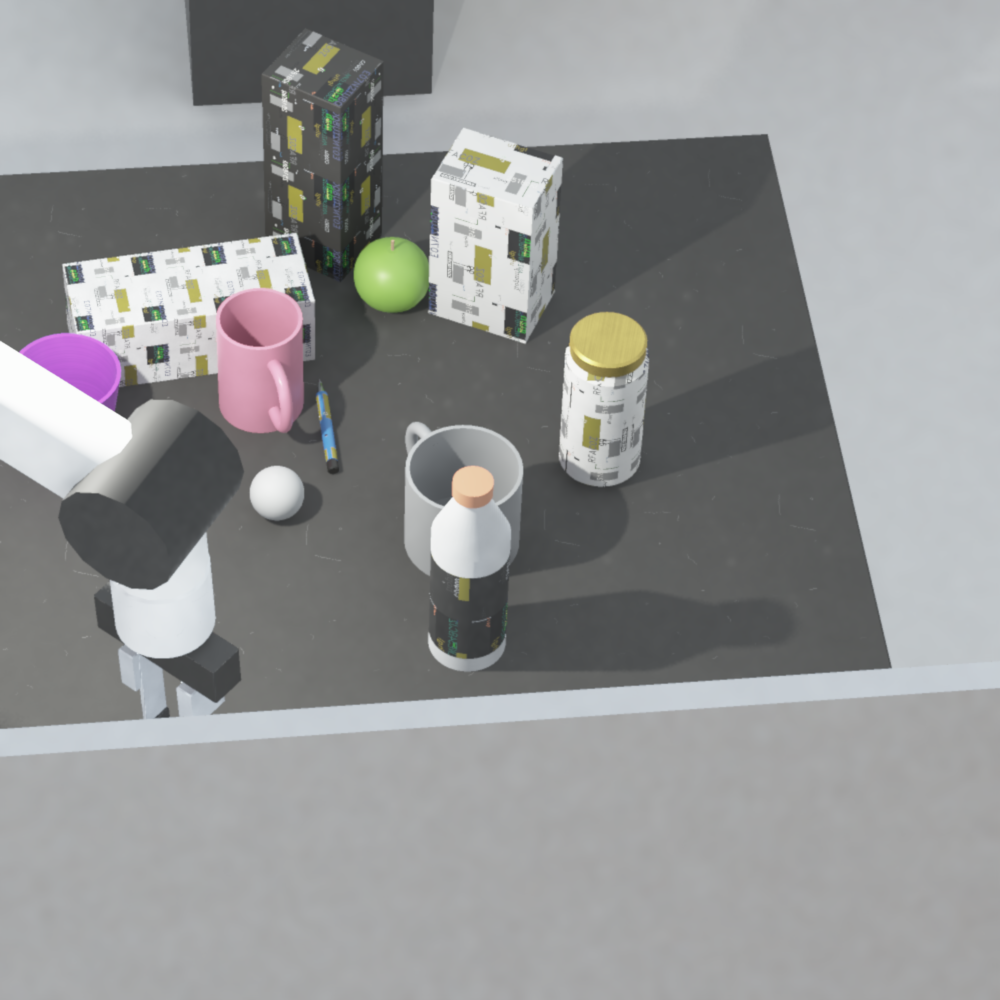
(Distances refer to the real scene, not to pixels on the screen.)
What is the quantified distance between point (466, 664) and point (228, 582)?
0.204m

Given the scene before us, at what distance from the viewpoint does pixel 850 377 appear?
4.133 metres

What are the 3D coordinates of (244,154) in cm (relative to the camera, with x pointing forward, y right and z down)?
(434.5, -30.5, -41.2)

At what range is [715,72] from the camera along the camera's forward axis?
4.467 metres

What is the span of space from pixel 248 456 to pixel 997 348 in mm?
1475

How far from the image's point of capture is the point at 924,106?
4439mm

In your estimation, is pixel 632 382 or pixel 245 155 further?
pixel 245 155

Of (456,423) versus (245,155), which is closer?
(456,423)

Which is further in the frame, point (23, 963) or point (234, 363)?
point (234, 363)

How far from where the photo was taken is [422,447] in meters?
2.828

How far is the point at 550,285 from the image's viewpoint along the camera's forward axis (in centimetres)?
303.3

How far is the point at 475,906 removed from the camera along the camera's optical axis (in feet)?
7.424

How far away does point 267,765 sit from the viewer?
6.993 ft

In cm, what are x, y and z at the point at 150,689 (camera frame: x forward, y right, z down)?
(259.0, -24.9, 13.5)

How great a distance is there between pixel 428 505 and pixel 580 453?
0.159m

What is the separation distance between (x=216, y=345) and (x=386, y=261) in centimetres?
15.8

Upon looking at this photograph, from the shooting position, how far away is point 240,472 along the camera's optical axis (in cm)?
242.8
